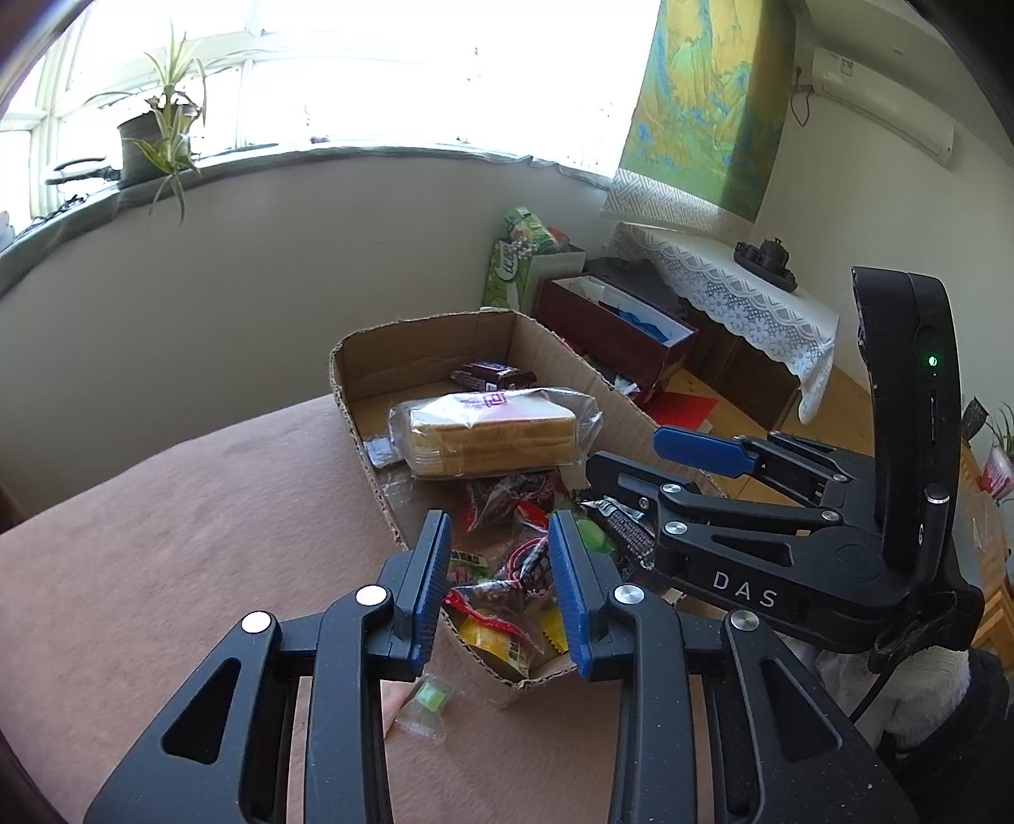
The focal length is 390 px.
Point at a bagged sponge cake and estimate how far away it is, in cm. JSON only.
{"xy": [466, 433], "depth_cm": 20.4}
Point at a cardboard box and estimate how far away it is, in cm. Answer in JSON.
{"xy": [381, 367], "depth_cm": 30.6}
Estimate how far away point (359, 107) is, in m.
0.949
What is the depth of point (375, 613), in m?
0.072
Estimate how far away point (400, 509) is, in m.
0.239
